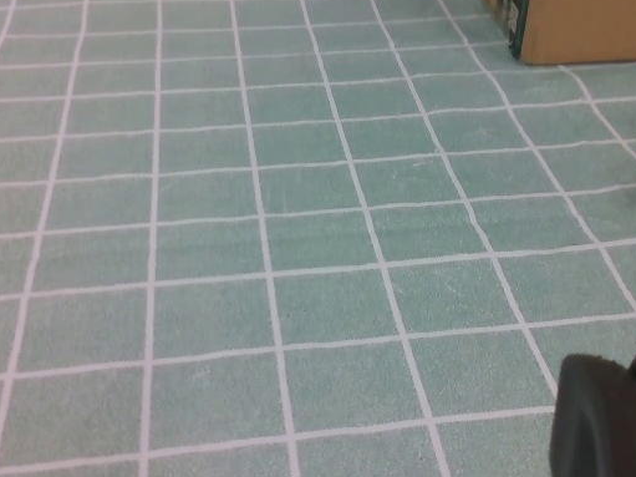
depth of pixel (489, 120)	16.7 inches
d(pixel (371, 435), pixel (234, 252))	4.4 inches
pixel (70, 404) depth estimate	10.8 inches
